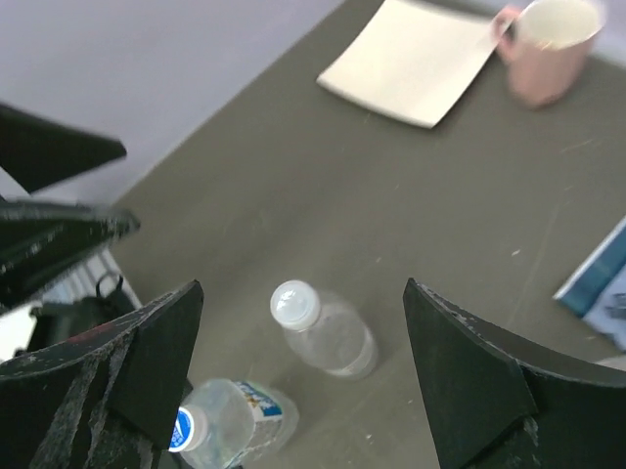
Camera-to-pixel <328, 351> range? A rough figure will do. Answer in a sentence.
The depth at pixel <328, 351> is 0.31 meters.
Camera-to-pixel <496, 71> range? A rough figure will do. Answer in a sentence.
The depth at pixel <496, 71> is 0.55 meters.
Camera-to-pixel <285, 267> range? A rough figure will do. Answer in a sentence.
The depth at pixel <285, 267> is 0.52 meters.
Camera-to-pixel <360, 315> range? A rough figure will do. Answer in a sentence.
The depth at pixel <360, 315> is 0.47 meters.
